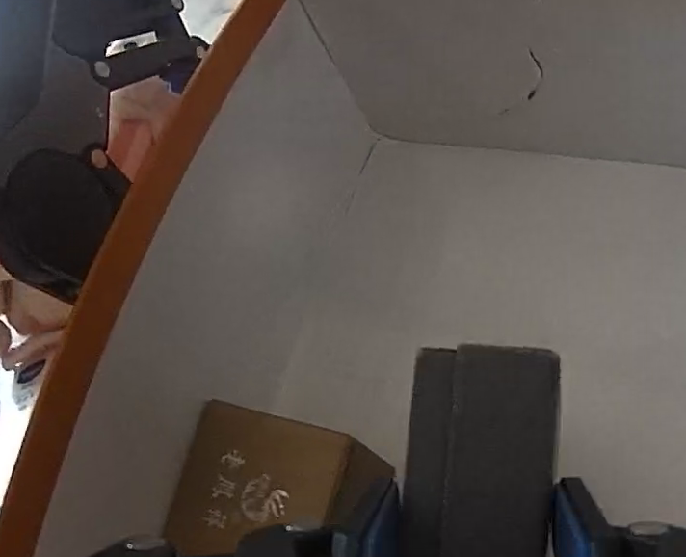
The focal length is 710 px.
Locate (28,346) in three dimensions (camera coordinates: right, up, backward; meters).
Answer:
(-0.163, -0.032, -0.344)

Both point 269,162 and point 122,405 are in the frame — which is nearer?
point 122,405

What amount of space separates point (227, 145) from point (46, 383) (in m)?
0.101

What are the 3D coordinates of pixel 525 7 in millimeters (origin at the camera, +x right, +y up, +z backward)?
(58, 92, -226)

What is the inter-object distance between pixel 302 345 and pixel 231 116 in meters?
0.102

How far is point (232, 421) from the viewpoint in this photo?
241 mm

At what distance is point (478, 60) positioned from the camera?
25.9 centimetres

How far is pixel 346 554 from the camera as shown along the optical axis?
97mm

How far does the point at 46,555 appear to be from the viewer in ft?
0.612

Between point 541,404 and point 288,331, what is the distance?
17.9 centimetres

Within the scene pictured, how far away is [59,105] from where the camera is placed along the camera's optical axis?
23.6 cm

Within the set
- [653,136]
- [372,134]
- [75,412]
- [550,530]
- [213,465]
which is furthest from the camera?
[372,134]

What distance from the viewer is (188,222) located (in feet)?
0.760

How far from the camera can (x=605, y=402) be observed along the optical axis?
238mm

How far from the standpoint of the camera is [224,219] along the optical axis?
9.77 inches

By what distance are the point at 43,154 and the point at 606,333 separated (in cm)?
20.6

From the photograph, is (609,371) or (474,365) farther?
(609,371)

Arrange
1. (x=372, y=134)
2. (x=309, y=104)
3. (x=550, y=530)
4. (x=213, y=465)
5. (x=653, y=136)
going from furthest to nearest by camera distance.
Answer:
1. (x=372, y=134)
2. (x=309, y=104)
3. (x=653, y=136)
4. (x=213, y=465)
5. (x=550, y=530)

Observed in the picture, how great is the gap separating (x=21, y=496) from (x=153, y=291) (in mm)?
75

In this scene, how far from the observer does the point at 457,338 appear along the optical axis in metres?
0.272

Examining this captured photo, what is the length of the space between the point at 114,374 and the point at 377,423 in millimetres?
105

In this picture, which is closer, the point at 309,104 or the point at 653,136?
the point at 653,136

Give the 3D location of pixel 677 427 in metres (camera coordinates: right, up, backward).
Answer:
(0.113, -0.051, -0.224)
